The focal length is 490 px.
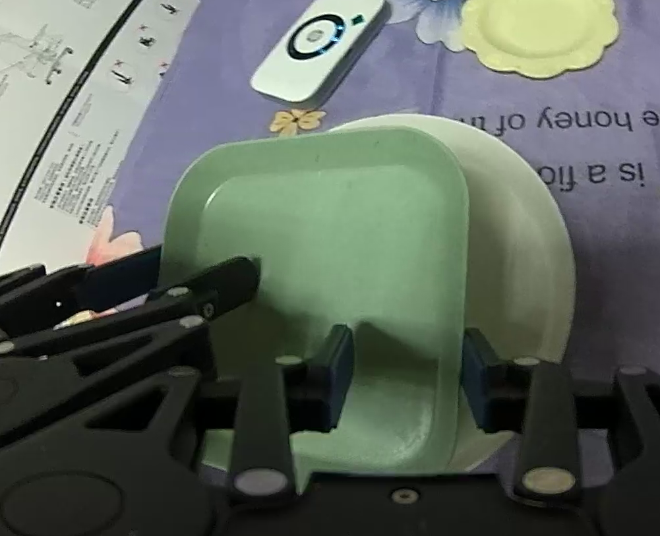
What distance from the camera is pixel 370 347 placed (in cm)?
16.5

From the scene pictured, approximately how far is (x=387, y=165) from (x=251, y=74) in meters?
0.21

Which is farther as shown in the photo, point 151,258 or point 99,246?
point 99,246

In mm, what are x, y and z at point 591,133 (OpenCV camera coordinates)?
(129, -66, 213)

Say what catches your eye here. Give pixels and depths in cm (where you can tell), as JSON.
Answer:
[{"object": "scalloped yellow plate", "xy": [540, 23], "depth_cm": 24.5}, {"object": "round white plate", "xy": [523, 234], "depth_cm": 19.5}, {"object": "ring", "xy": [322, 46]}]

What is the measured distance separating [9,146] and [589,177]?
1.483 ft

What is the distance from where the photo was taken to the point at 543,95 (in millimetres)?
231

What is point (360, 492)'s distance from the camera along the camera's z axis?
0.06 metres

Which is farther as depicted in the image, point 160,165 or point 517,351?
point 160,165

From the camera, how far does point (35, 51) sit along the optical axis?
37.7 centimetres

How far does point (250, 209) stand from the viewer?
199 millimetres

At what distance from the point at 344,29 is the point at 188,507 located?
0.993ft

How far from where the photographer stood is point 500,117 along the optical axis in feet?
0.78

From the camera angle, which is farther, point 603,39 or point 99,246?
point 99,246

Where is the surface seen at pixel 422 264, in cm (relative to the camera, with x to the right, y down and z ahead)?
(3.1, -0.1, 16.3)

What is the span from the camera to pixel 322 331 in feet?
0.57

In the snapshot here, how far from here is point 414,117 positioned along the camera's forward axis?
238 millimetres

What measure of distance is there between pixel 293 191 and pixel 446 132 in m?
0.09
